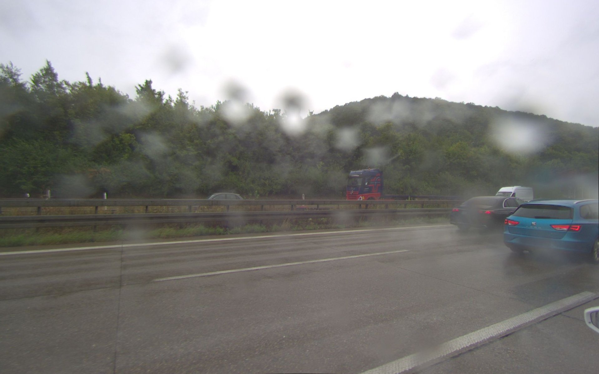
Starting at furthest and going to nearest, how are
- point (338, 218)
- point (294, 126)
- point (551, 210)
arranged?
point (294, 126) > point (338, 218) > point (551, 210)

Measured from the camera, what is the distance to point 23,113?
29.7 meters

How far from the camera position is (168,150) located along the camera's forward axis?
108ft

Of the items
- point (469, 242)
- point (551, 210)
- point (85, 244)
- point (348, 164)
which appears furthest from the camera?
point (348, 164)

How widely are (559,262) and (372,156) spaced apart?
46352 mm

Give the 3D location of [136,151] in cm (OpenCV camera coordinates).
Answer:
(-1881, -416, 3489)

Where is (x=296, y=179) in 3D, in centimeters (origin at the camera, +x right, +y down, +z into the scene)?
(-75, -130, 4053)

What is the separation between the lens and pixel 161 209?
11.1 meters

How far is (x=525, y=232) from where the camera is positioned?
20.5 ft

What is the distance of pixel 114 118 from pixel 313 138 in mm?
25617

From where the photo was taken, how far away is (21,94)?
1169 inches

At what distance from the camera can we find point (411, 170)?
182ft

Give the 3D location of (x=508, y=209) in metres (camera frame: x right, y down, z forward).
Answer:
(4.40, 0.41, 6.55)

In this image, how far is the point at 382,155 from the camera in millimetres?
51930

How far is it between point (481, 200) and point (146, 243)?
360 inches

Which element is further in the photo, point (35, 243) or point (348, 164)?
point (348, 164)

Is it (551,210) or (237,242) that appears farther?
(237,242)

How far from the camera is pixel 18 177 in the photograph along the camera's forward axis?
25816mm

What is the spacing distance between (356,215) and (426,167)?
48745 millimetres

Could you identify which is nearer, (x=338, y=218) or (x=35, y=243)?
(x=35, y=243)

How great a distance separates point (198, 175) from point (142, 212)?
26388 millimetres

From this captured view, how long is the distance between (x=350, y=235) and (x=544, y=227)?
16.6 ft

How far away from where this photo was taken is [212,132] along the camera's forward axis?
37.7 metres
